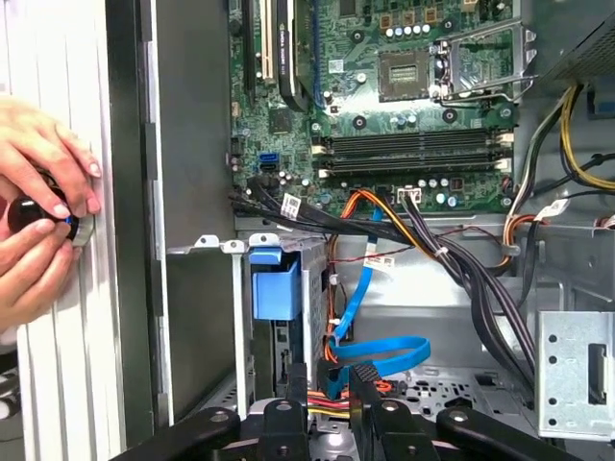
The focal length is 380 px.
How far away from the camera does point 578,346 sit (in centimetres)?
17.5

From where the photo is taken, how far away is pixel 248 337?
22.2cm

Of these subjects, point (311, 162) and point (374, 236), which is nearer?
point (374, 236)

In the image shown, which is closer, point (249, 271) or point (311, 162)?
point (249, 271)

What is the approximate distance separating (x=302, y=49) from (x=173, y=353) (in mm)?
237

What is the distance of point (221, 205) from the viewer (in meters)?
0.340

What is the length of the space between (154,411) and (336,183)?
8.78 inches

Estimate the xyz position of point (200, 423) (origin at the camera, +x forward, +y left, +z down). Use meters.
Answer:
(0.107, 0.030, 0.053)

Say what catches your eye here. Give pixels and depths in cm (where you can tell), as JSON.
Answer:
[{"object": "blue cable", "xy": [386, 344]}, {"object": "motherboard", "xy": [404, 125], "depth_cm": 32.6}]

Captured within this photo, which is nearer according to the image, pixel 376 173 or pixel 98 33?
pixel 376 173

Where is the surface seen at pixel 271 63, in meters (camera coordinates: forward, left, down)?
(0.335, 0.030, -0.151)

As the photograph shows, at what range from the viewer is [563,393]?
177 millimetres

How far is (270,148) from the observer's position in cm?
35.2

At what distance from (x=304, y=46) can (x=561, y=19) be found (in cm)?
17.2

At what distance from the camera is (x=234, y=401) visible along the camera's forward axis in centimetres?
26.8

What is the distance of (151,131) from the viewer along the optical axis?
21.0cm

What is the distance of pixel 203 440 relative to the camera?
0.322 ft

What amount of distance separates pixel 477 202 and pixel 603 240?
0.137 meters
